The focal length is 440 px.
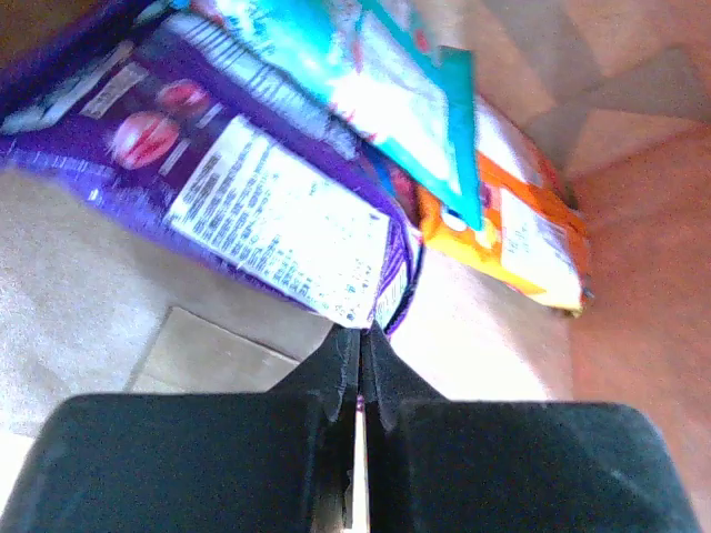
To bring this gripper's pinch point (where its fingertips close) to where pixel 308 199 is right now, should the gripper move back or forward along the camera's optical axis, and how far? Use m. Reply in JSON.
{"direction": "back", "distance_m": 0.027}

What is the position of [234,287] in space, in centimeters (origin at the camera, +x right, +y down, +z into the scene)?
(-4.7, 0.6, 16.2)

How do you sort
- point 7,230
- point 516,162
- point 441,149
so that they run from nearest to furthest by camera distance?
1. point 7,230
2. point 441,149
3. point 516,162

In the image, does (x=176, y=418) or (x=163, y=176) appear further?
(x=163, y=176)

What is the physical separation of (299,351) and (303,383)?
0.296 feet

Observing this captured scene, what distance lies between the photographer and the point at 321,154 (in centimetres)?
13.0

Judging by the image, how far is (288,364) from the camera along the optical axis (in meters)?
0.17

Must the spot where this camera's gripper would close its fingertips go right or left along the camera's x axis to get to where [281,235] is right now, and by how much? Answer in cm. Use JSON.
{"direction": "left", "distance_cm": 2.1}

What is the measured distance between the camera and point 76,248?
0.431ft

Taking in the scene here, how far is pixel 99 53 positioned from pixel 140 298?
0.07 m

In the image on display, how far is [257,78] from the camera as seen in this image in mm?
127

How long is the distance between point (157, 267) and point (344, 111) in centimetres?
8.1

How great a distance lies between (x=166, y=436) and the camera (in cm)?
3.2

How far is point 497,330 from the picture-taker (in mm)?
263

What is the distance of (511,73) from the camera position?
0.25 metres

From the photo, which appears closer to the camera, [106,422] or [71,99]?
[106,422]

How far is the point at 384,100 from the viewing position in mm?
151

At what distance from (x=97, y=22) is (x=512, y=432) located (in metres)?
0.15

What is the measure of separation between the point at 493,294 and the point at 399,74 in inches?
5.90

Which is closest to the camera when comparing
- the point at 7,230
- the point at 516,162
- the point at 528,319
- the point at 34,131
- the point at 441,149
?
the point at 34,131

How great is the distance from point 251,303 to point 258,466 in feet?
0.45

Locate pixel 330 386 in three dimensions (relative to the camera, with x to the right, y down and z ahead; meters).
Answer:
(-0.006, 0.023, 0.085)

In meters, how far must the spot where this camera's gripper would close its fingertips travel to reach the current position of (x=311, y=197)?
0.05

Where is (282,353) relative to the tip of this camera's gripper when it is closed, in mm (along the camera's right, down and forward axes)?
(-30, 14, 21)

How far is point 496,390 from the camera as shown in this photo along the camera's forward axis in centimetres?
25.2

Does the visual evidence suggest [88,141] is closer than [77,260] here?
Yes

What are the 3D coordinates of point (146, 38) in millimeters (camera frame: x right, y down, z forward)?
(-60, -64, 119)
